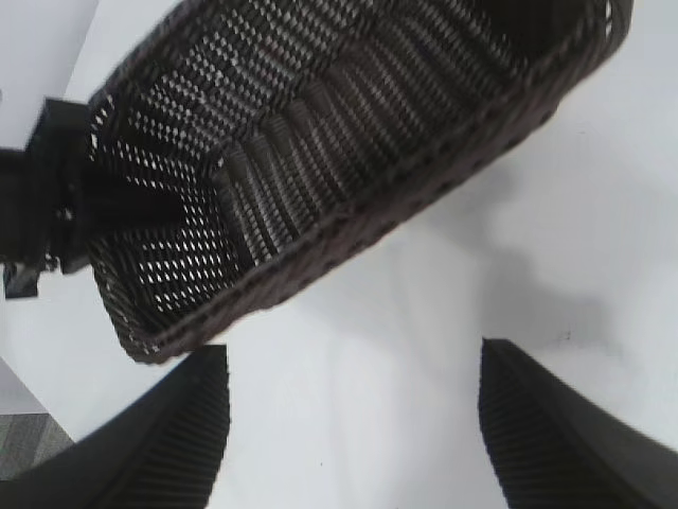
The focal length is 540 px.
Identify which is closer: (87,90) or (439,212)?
(439,212)

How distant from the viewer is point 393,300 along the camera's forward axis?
0.354 meters

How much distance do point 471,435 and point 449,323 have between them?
0.063m

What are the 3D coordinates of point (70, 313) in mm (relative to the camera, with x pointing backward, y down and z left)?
(-557, 72, 277)

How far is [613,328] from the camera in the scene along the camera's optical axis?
27.9 cm

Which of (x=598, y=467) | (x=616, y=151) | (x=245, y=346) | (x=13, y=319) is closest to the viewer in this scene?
(x=598, y=467)

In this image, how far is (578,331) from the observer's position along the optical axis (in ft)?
0.945

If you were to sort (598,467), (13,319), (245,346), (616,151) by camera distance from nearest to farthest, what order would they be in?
(598,467) < (616,151) < (245,346) < (13,319)

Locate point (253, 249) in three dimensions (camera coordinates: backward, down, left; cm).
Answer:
(-40.0, 0.5, 6.6)

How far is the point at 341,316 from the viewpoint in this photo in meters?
0.373

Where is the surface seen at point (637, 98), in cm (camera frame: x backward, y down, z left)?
(-30.0, -7.9, -16.1)

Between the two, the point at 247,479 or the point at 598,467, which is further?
the point at 247,479

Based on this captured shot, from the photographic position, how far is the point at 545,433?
0.290ft

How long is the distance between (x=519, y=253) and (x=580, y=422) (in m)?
0.243

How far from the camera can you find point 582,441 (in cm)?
7.9

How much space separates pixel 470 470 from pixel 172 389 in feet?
0.809

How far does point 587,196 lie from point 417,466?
181 millimetres

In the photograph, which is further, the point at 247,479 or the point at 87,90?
the point at 87,90

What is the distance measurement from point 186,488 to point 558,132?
0.292 meters

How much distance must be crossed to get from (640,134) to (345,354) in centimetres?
21.8

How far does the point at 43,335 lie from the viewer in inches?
22.53

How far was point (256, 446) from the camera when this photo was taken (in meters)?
0.386

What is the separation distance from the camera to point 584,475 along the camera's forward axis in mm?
74
